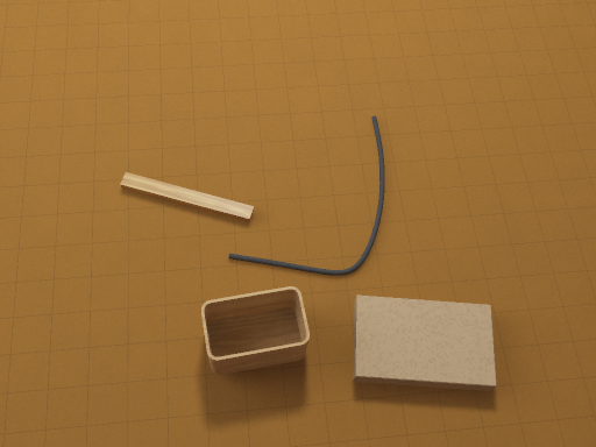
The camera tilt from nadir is 26 deg.
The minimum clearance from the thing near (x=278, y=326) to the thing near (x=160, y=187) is 10.5 cm.
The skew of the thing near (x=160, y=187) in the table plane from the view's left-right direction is 15 deg.
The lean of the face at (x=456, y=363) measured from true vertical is 90 deg.
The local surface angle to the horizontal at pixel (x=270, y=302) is 90 deg.
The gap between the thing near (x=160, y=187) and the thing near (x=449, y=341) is 14.9 cm.
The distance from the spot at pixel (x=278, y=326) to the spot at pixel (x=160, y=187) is 21.0 cm.
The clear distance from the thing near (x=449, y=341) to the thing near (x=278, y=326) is 5.0 cm.
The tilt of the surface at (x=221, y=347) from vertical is 90 deg.
